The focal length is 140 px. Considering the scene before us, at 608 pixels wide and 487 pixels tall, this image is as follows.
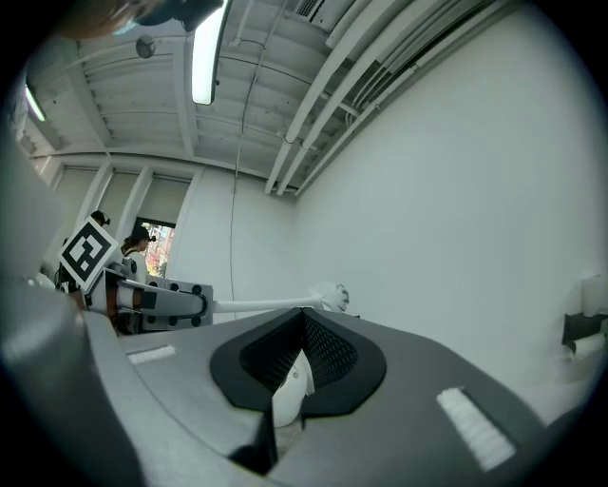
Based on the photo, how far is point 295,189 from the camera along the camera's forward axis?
2.062 metres

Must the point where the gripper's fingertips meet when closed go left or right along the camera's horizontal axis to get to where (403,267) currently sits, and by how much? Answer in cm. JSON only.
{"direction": "right", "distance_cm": 48.7}

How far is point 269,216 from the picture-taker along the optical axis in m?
1.939

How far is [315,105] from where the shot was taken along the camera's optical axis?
105.1 centimetres

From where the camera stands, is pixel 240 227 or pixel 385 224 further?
pixel 240 227

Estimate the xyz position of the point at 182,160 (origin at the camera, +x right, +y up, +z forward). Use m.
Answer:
(-1.740, 1.109, 1.514)

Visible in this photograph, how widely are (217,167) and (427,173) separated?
235.5 cm

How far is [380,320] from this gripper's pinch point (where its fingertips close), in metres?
0.799

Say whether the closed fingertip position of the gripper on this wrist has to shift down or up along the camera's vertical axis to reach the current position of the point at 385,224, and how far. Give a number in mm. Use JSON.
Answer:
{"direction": "up", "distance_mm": 135}

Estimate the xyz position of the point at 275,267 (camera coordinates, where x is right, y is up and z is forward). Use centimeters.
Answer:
(-38.6, -37.1, 177.0)

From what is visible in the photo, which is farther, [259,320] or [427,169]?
[427,169]

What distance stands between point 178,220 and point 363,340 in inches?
81.99

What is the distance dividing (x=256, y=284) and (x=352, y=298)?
118.1cm

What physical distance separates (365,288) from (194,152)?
7.888 ft

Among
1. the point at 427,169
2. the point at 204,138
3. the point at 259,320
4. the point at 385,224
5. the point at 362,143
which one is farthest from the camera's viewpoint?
the point at 204,138

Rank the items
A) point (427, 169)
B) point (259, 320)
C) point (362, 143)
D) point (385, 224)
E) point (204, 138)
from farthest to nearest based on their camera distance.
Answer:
point (204, 138) > point (362, 143) > point (385, 224) > point (427, 169) > point (259, 320)

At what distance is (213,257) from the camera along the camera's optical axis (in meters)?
1.510

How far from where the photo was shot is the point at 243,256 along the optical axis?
1666 mm

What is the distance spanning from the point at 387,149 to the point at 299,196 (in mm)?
1437

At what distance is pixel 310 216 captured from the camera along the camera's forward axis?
1.647m

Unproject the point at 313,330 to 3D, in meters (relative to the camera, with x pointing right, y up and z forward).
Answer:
(0.005, -0.062, 0.087)

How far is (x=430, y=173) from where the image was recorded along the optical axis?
526 millimetres

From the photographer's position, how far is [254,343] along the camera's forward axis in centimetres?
6.1

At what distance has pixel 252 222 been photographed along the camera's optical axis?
5.971 ft

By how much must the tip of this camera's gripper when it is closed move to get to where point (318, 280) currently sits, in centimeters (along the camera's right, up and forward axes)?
(12.7, -32.6, 116.5)

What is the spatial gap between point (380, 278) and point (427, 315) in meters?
0.307
